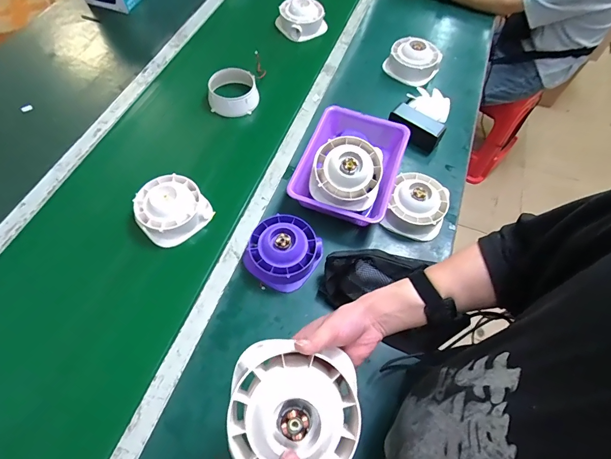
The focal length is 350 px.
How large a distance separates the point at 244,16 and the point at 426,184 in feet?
2.541

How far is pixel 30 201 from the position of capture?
743mm

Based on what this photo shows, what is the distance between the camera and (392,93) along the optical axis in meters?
0.957

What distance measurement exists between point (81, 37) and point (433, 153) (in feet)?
3.253

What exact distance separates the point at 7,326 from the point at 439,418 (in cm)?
76.2

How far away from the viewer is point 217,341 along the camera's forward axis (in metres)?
0.615

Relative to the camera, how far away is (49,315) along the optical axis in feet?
2.322

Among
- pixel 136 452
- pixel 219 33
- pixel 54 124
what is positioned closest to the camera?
pixel 136 452

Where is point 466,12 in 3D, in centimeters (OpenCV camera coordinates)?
(54.8, -73.7, 120.7)

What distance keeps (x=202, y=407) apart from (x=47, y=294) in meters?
0.407

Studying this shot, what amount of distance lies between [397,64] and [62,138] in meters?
0.897

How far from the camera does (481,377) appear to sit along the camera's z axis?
29.8 cm

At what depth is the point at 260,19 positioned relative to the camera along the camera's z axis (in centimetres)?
106.2

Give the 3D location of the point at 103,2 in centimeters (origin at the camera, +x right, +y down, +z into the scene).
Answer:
(-59.1, -66.3, 103.5)

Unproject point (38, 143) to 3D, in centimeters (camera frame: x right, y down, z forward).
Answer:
(-66.1, -21.3, 87.6)

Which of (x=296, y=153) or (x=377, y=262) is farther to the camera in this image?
(x=296, y=153)

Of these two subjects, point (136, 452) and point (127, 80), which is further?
point (127, 80)

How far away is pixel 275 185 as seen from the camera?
79.3 cm

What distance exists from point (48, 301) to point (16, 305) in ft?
0.164

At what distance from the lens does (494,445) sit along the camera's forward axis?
255 mm

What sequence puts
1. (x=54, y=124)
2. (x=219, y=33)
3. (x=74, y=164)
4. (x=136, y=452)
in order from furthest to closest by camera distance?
(x=219, y=33)
(x=54, y=124)
(x=74, y=164)
(x=136, y=452)

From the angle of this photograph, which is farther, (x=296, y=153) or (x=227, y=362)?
(x=296, y=153)

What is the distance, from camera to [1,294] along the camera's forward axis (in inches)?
26.44
